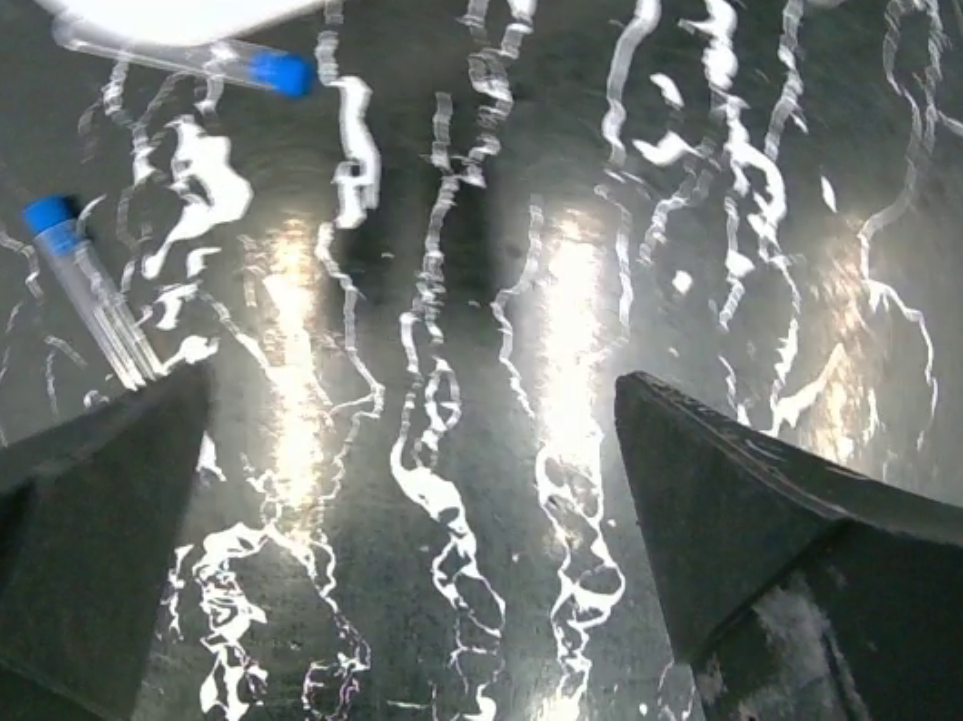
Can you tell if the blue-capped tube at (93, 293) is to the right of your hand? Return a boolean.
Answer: False
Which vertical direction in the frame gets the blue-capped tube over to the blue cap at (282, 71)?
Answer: Up.
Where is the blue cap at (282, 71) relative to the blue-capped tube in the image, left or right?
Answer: Right.
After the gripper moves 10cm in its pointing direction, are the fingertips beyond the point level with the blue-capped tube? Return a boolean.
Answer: True
